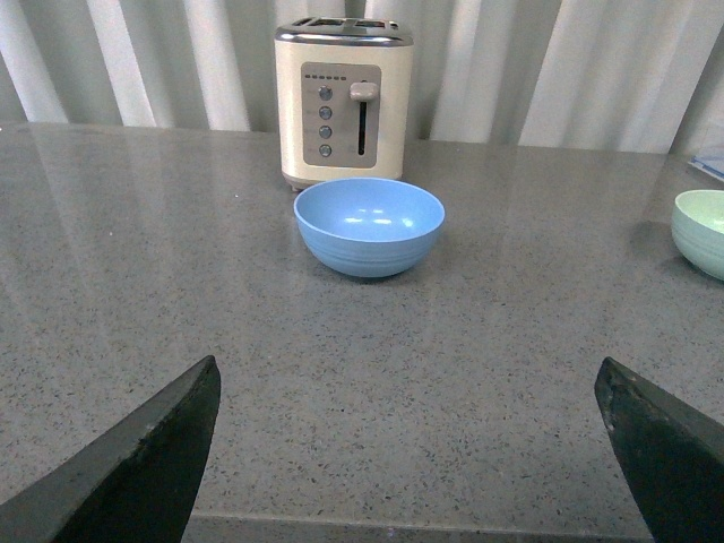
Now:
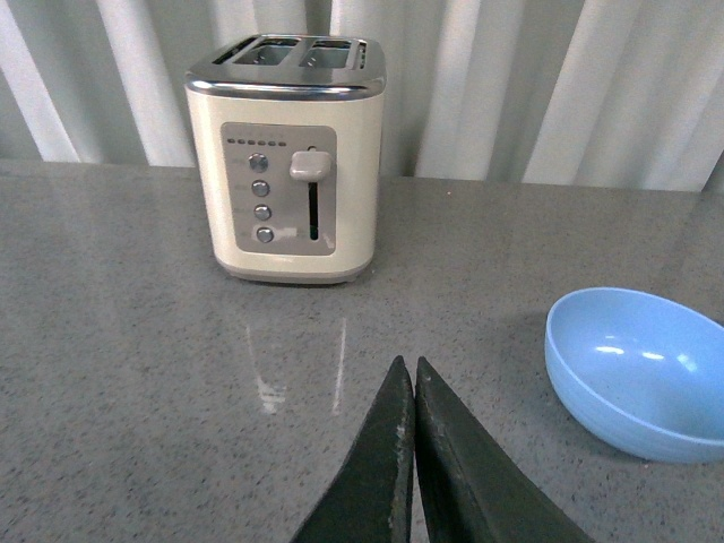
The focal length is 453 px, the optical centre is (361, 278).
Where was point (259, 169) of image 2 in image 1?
[325, 97]
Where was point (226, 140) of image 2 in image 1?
[304, 76]
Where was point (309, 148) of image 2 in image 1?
[362, 81]
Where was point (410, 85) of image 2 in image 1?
[426, 64]
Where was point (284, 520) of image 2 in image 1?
[353, 299]
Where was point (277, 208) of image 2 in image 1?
[336, 129]
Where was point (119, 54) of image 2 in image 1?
[197, 36]
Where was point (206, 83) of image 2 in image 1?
[290, 35]
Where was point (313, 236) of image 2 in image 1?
[360, 152]
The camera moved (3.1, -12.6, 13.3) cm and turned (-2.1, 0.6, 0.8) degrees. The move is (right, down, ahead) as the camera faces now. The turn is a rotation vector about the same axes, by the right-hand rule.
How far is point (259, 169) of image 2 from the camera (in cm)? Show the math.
Match in image 1: (325, 97)
Lens distortion: small
With the camera's turn undone = (325, 97) rotated by (2.1, -0.6, -0.8) degrees = (317, 78)
Shift in y = 78 - 169 = -91 px
Pixels from centre = 78 - 278 = -200 px
Depth = (focal length · move down - pixels from centre · move ahead) / shift = (453 · (-12.6) - (-200) · 13.3) / (-91) = (-5707.8 - (-2660)) / (-91) = -3047.8 / (-91) = 33.5 cm
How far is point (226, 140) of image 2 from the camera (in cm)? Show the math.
Match in image 1: (304, 76)
Lens distortion: small
With the camera's turn undone = (304, 76) rotated by (2.1, -0.6, -0.8) degrees = (295, 56)
Shift in y = 56 - 140 = -84 px
Pixels from centre = 56 - 278 = -222 px
Depth = (focal length · move down - pixels from centre · move ahead) / shift = (453 · (-12.6) - (-222) · 13.3) / (-84) = (-5707.8 - (-2952.6)) / (-84) = -2755.2 / (-84) = 32.8 cm
